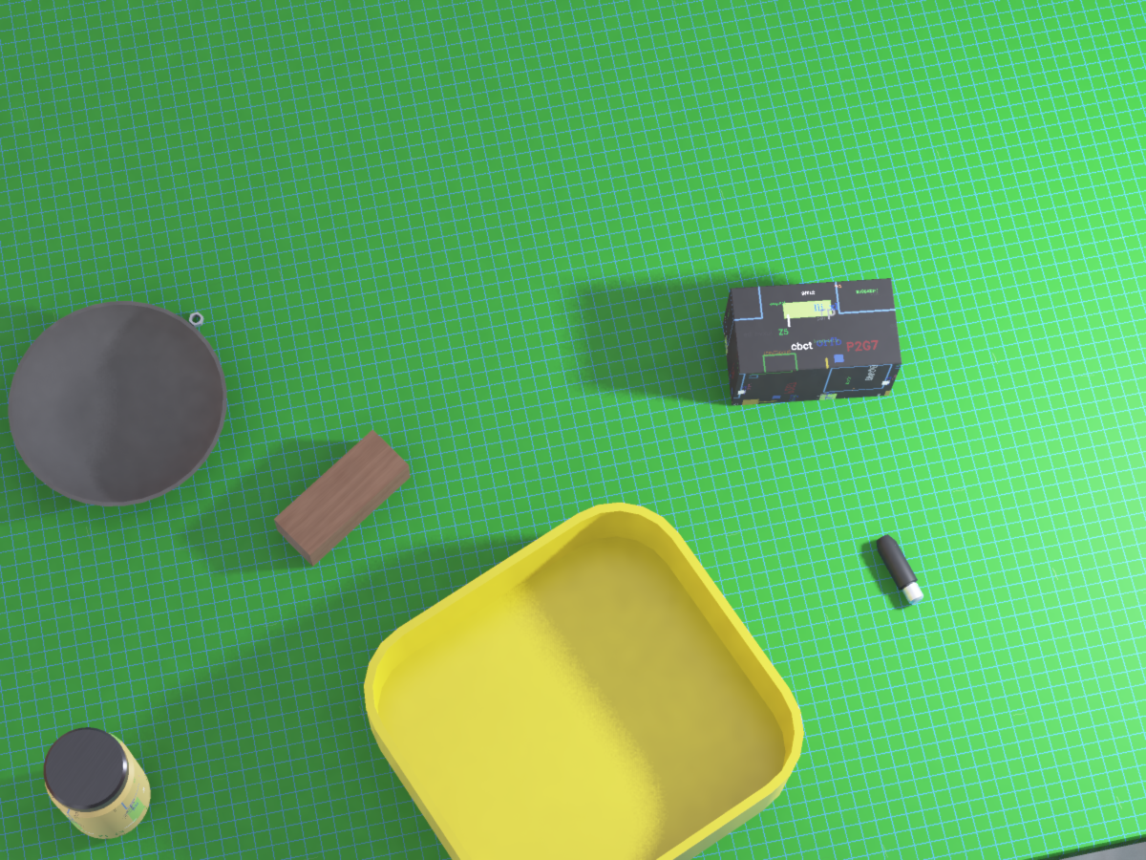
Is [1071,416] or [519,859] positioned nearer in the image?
[519,859]

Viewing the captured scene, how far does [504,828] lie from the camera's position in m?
1.793

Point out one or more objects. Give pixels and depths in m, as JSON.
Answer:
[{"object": "block", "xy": [342, 498], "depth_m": 1.843}, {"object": "bin", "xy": [584, 702], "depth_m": 1.824}]

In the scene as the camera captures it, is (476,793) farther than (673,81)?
No

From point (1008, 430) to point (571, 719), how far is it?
0.394 metres

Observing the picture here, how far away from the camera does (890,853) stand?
1796mm

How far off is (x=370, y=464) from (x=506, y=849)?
0.294 metres

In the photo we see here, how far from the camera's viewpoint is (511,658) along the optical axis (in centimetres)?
183.3

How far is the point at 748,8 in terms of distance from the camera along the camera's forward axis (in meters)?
2.012

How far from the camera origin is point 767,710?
1825 mm

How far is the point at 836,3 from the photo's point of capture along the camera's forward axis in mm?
2015

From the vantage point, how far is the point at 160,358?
74.68 inches

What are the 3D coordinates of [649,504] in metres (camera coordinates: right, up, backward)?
(0.057, -0.054, -1.877)

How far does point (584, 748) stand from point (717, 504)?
20.8 cm

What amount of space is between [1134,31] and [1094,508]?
1.308 ft

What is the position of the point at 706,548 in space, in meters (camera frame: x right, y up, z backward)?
(0.097, -0.086, -1.867)

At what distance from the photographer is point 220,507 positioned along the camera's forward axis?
1869mm

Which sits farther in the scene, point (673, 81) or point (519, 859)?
point (673, 81)
